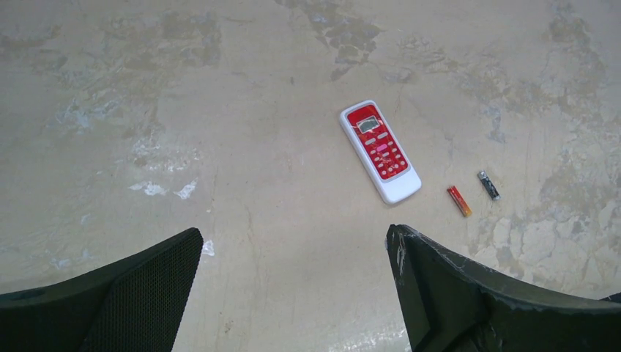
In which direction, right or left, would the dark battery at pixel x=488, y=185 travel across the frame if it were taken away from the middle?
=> right
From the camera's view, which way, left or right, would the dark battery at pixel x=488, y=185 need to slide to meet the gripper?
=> left
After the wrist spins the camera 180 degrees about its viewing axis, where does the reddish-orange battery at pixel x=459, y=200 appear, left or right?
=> left
